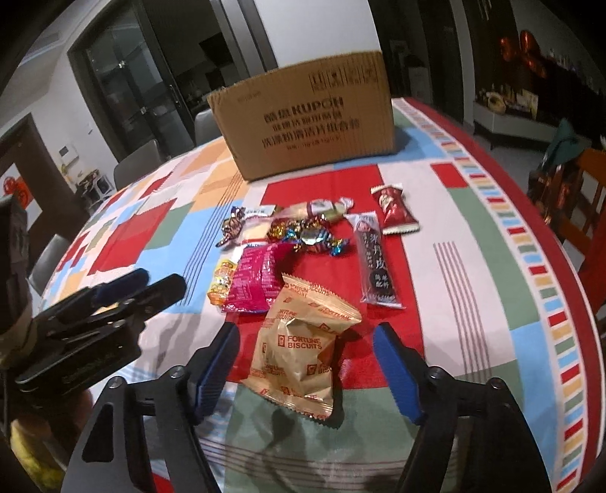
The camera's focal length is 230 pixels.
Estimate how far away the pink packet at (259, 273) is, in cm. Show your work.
Real size ≈ 5.9 cm
Endpoints: (246, 312), (271, 243)
Apparent size = sqrt((271 - 246)^2 + (312 - 243)^2) = 73 px
Distance = focal length * real size / apparent size = 230 * 5.9 / 73 = 18.6 cm
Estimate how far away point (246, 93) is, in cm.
23.1
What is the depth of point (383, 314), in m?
0.156
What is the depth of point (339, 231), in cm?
22.0
